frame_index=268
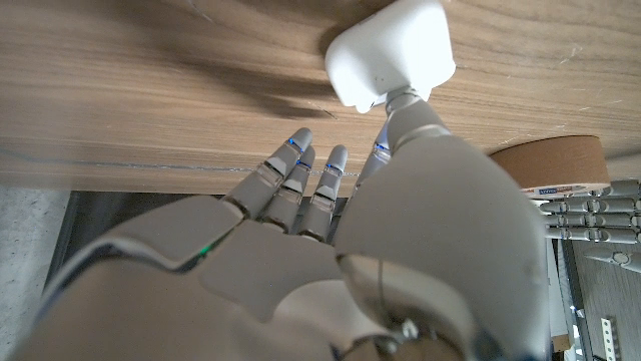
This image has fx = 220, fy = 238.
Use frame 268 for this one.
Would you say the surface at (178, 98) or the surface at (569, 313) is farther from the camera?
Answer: the surface at (569, 313)
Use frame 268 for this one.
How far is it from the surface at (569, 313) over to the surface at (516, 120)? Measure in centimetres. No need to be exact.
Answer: about 217 cm
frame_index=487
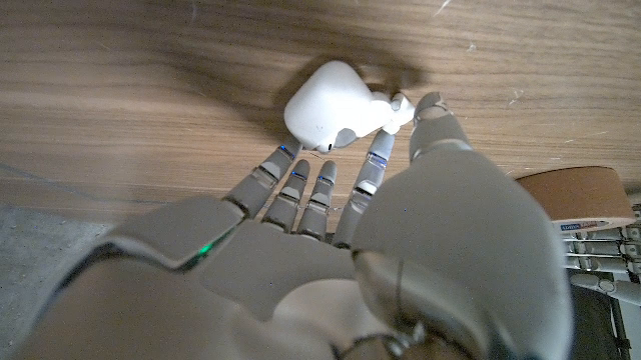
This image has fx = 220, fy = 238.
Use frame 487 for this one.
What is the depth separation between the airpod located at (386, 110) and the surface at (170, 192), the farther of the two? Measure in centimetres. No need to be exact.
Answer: about 21 cm
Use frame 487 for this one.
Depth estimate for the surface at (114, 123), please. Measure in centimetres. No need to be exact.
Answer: about 18 cm
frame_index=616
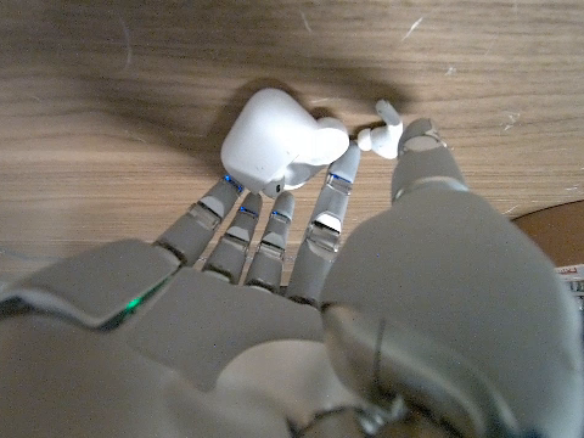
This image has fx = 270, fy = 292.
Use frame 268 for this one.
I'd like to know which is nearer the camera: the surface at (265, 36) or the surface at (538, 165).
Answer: the surface at (265, 36)
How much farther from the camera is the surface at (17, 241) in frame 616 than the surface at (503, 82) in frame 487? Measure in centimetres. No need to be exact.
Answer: 18 cm
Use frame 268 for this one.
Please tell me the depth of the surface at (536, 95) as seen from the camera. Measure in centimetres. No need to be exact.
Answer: about 17 cm
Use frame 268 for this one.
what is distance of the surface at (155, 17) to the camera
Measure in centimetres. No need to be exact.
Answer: about 11 cm
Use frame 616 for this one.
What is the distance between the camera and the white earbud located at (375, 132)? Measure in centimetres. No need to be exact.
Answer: about 14 cm
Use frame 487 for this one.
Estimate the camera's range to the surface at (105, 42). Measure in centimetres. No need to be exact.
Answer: about 12 cm
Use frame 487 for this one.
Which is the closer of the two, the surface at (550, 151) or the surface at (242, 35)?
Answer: the surface at (242, 35)
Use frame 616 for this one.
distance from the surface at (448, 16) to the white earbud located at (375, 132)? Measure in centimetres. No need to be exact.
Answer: about 5 cm
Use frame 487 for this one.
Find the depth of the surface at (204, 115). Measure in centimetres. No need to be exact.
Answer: about 17 cm
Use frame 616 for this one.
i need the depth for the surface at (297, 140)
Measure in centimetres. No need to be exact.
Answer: about 12 cm
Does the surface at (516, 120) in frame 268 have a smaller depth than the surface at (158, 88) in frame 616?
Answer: no
